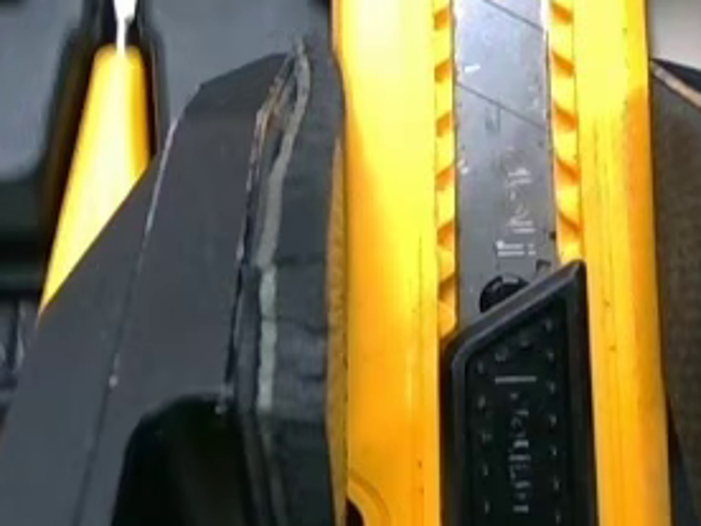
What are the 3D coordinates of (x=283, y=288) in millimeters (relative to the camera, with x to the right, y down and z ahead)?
(-4, 1, 64)

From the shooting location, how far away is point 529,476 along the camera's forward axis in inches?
3.48

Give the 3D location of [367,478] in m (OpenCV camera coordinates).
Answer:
(0.002, 0.018, 0.087)

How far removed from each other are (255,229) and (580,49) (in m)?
0.041

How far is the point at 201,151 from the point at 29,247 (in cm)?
6.7

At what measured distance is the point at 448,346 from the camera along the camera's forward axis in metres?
0.090

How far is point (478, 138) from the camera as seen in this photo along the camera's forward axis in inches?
3.67

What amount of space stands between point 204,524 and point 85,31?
0.093 meters

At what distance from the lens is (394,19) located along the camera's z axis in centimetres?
9.2

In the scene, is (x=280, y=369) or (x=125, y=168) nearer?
(x=280, y=369)

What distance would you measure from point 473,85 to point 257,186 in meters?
0.032

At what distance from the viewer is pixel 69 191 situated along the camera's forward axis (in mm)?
131

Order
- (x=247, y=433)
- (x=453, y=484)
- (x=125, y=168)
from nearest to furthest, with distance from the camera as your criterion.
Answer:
(x=247, y=433)
(x=453, y=484)
(x=125, y=168)

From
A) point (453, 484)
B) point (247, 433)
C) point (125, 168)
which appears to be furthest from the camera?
point (125, 168)

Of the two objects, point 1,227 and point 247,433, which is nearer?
point 247,433

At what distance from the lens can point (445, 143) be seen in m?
0.092

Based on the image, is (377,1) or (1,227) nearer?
(377,1)

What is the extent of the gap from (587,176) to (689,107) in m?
0.013

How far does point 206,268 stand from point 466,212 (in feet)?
0.113

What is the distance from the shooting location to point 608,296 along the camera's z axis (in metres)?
0.089

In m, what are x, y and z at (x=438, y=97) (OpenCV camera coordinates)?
(0.008, -0.016, 0.093)

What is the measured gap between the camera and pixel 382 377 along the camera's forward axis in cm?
8.8

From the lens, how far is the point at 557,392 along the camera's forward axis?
89mm
